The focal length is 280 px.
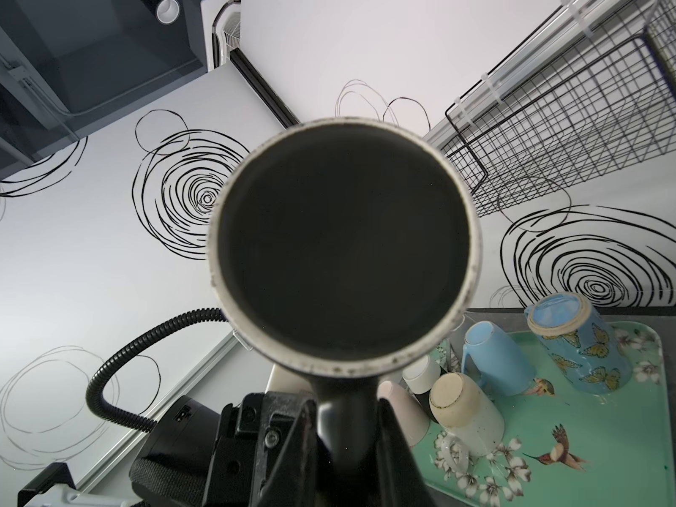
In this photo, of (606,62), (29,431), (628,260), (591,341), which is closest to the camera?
(606,62)

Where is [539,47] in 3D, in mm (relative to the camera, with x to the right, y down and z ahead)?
(244, -233, 336)

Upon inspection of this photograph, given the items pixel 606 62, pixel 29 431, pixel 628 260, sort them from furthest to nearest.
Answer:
1. pixel 29 431
2. pixel 628 260
3. pixel 606 62

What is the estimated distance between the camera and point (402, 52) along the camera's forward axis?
1.653ft

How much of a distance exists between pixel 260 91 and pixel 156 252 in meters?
0.507

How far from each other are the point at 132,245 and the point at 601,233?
0.936 meters

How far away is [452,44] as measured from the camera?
1.439ft

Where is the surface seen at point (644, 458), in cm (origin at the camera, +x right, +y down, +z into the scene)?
(35.2, 22.0, 31.8)

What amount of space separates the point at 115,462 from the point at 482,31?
38.10 inches

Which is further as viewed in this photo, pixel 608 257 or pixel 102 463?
pixel 102 463

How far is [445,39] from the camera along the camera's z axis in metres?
0.442

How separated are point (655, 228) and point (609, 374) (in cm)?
21.1

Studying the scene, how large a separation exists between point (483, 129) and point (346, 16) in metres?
0.337

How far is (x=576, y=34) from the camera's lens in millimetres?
304

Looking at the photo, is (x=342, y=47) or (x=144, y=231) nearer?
(x=342, y=47)

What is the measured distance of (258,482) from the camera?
14.6 cm

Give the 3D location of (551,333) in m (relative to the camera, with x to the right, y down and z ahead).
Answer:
(0.300, 0.105, 0.391)

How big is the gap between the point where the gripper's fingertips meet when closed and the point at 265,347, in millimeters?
48

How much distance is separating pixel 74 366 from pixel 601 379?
933 millimetres

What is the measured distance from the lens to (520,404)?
1.538 feet

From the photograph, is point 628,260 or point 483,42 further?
point 628,260

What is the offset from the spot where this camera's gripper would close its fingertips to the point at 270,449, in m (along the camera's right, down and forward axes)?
(-0.036, 0.045, 0.053)

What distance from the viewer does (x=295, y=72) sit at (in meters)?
0.737

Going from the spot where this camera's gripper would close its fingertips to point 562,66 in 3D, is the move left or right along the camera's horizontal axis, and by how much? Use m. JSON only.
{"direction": "right", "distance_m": 0.274}

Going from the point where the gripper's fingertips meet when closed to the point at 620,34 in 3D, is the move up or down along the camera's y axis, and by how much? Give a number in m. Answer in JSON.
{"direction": "up", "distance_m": 0.269}

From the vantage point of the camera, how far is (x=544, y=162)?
1.475 feet

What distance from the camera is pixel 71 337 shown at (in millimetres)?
603
